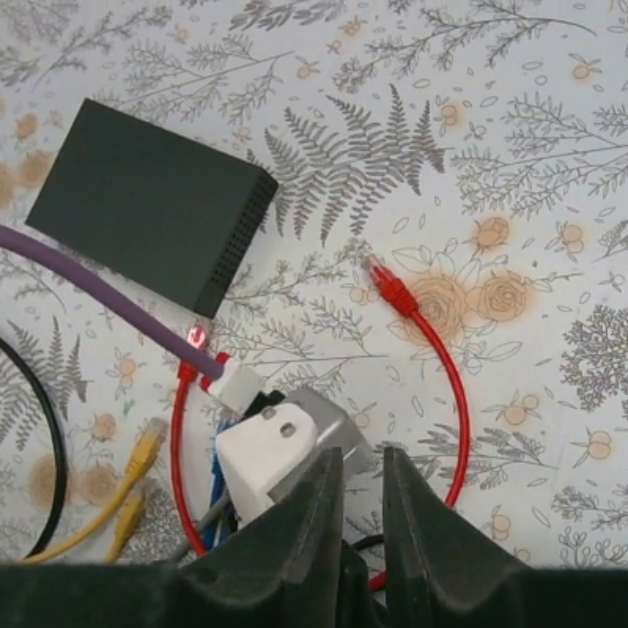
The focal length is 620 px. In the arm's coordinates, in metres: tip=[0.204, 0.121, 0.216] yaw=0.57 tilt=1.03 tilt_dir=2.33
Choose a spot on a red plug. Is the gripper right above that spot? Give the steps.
Red plug: pixel (383, 285)
Spot straight below the gripper: (477, 467)
Gap right in the picture ≈ -0.053 m
Gap up in the picture ≈ 0.106 m
Picture right, in the arm's axes = (cos(yaw), sin(yaw)) = (cos(0.57), sin(0.57)) = (0.842, 0.540)
Picture up, in the arm's axes = (-sin(yaw), cos(yaw)) = (-0.540, 0.842)
Move = gap right × picture right + gap up × picture up = -0.053 × (0.842, 0.540) + 0.106 × (-0.540, 0.842) = (-0.102, 0.061) m
Goal = tip + move = (0.204, 0.121) + (-0.102, 0.061) = (0.102, 0.182) m
Length of the move = √((-0.102)² + 0.061²) = 0.119 m
Lined up (within 0.02 m)? 0.119 ≥ 0.02, so no
